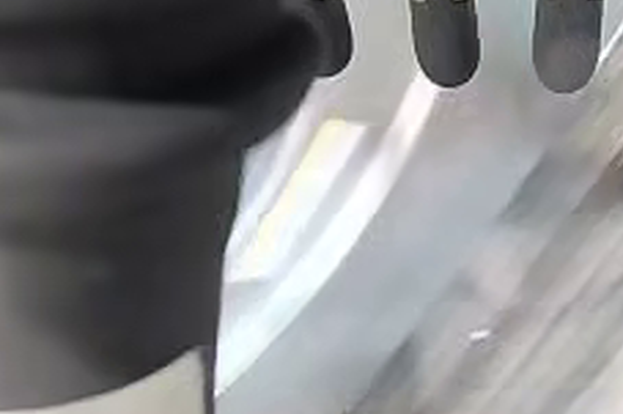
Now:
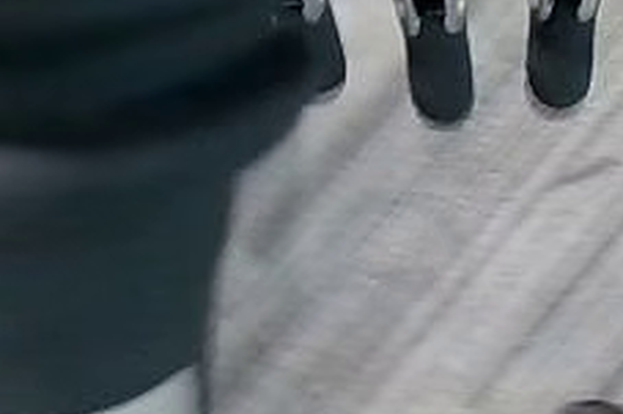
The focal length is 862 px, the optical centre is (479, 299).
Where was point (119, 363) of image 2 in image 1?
on the gripper
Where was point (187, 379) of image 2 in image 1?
on the gripper
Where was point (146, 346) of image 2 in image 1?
on the gripper
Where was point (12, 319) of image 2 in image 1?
on the gripper
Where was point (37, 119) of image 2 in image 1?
on the gripper
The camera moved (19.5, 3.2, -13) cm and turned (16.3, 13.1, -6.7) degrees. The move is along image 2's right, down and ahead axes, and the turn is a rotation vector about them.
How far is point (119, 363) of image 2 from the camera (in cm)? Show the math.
Match in image 1: it moves with the camera, so can't triangulate
Depth by eye ≈ 6.8 cm
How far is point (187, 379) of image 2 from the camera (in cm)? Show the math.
Match in image 1: it moves with the camera, so can't triangulate
Depth by eye ≈ 7.7 cm
